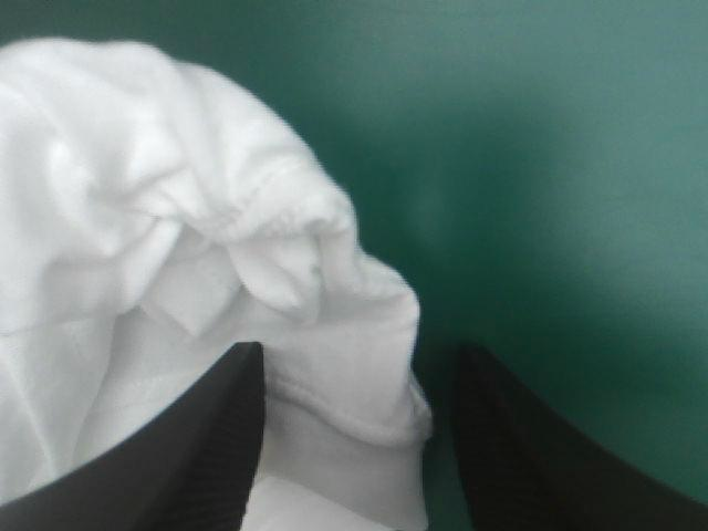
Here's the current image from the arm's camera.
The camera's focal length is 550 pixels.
**Question:** How big is the sideways gap from the hand to the T-shirt at pixel x=333, y=366, and which way? Tell me briefly.
**Answer:** 0.5 centimeters to the left, roughly.

